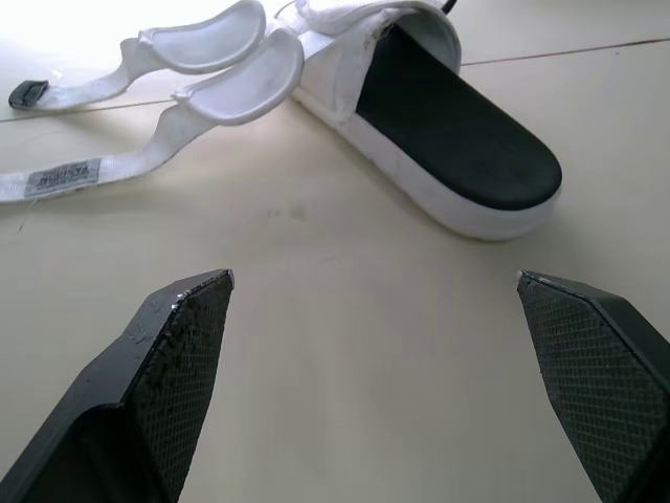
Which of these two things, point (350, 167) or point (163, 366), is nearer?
point (163, 366)

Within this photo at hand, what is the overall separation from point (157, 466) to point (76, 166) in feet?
0.728

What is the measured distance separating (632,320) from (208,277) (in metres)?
0.083

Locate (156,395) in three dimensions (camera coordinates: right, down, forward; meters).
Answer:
(-0.028, 0.022, 0.061)

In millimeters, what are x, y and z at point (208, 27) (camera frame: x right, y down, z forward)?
(-70, -120, 217)

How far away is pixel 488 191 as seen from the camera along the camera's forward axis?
0.200m

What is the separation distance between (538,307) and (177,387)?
77mm

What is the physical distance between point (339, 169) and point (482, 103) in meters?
0.092

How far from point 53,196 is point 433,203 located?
0.206 meters

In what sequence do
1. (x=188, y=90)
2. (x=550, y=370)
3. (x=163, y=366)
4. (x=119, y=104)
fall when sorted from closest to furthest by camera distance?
1. (x=163, y=366)
2. (x=550, y=370)
3. (x=188, y=90)
4. (x=119, y=104)

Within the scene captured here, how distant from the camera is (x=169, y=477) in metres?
0.063

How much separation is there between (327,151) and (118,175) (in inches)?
4.64

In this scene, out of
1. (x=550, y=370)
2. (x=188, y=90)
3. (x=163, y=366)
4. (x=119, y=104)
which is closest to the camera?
(x=163, y=366)

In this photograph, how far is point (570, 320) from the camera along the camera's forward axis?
0.079 metres

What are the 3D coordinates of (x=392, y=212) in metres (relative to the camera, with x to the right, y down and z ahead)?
(0.028, -0.020, 0.217)

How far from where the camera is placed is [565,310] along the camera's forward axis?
3.15 inches

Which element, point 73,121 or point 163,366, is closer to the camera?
point 163,366

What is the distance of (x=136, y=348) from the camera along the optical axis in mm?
61

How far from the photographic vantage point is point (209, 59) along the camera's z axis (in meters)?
0.216

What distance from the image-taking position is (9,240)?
202mm

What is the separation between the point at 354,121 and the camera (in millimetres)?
236

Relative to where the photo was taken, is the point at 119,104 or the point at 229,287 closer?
the point at 229,287

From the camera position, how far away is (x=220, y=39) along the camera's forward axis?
216mm
